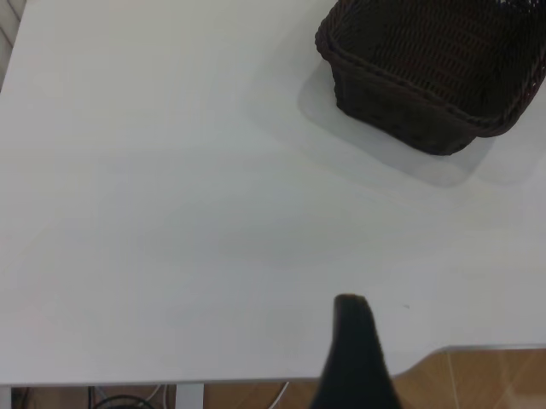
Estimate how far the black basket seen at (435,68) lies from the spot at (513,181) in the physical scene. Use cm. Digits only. 15.1
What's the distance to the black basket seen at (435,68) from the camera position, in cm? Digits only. 58.0
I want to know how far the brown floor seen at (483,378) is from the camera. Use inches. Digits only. 51.6
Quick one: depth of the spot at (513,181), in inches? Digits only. 20.8
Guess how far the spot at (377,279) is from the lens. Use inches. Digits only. 18.8
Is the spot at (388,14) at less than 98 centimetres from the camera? Yes
